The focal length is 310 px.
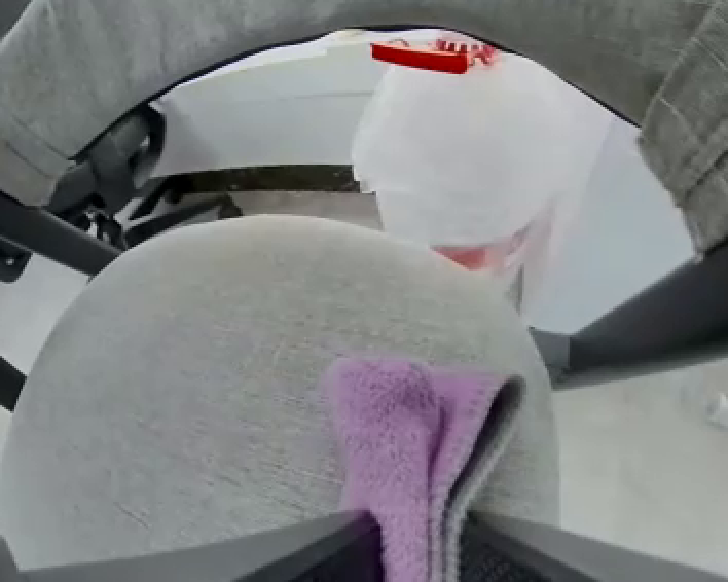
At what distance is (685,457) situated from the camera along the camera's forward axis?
38.0cm

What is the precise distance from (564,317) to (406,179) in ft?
1.349

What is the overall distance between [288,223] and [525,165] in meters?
0.305

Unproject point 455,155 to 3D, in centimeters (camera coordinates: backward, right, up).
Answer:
(-35.2, 10.1, 16.2)

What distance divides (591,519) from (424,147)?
0.706 m

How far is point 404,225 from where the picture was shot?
464 mm

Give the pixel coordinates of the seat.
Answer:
(186,399)

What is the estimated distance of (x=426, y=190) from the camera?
1.262 ft

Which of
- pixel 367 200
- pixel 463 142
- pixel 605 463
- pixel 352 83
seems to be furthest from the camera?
pixel 367 200

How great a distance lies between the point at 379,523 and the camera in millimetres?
81

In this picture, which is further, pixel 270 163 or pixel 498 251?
pixel 270 163

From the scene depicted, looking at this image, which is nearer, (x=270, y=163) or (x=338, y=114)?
(x=338, y=114)

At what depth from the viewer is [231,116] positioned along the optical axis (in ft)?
2.805

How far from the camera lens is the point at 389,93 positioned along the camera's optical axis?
35.9cm

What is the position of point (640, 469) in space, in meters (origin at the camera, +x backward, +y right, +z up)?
(-0.406, 0.559, -0.341)

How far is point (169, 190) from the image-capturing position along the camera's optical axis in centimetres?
114.6

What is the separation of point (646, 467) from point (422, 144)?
72.3 cm

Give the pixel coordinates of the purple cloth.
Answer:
[406, 502]

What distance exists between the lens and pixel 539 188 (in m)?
0.385
